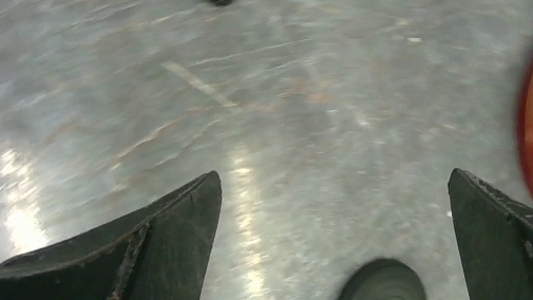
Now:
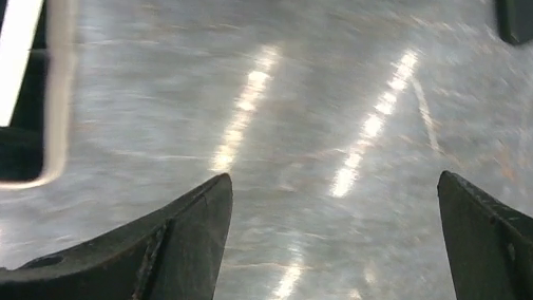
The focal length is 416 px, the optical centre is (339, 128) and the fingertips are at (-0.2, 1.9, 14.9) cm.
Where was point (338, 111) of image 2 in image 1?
[119, 113]
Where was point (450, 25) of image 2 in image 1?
[166, 16]
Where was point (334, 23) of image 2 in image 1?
[70, 54]
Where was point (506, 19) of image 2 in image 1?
out of view
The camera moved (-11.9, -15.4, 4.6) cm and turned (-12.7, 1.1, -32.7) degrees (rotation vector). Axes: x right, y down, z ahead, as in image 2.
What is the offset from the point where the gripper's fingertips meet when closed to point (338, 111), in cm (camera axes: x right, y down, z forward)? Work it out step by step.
Match in image 1: (119, 113)
Lens distortion: small
Corrected for the turn = (119, 113) rotated by (12.7, -1.1, 32.7) degrees = (167, -108)
Parallax in y = -108 - 111 = -219 px
Pixels from centre = -108 - 128 = -236 px
Depth = (focal length * move down - pixels from centre * move ahead) / parallax = (416 * (-15.4) - (-236) * 4.6) / (-219) = (-6406.4 - (-1085.6)) / (-219) = -5320.8 / (-219) = 24.3 cm
Right of the camera = (x - centre x) * depth / focal length = (338 - 339) * 24.3 / 416 = -0.1 cm
Down from the camera = (y - centre y) * depth / focal length = (111 - 128) * 24.3 / 416 = -1.0 cm
Offset = (right, down, depth) - fingertips = (-0.1, -1.0, 24.3) - (-0.2, 1.9, 14.9) = (0.1, -2.9, 9.4) cm
Would the fingertips close on that exact spot? no
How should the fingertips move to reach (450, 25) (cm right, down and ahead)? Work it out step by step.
Match in image 1: (166, 16)
Lens distortion: small
Corrected for the turn = (166, 16) rotated by (12.7, -1.1, 32.7) degrees = (263, -179)
Parallax in y = -179 - 25 = -204 px
Pixels from centre = -179 - 128 = -307 px
Depth = (focal length * move down - pixels from centre * move ahead) / parallax = (416 * (-15.4) - (-307) * 4.6) / (-204) = (-6406.4 - (-1412.2)) / (-204) = -4994.2 / (-204) = 24.5 cm
Right of the camera = (x - centre x) * depth / focal length = (450 - 339) * 24.5 / 416 = 6.5 cm
Down from the camera = (y - centre y) * depth / focal length = (25 - 128) * 24.5 / 416 = -6.1 cm
Offset = (right, down, depth) - fingertips = (6.5, -6.1, 24.5) - (-0.2, 1.9, 14.9) = (6.7, -8.0, 9.6) cm
Would the fingertips close on that exact spot? no
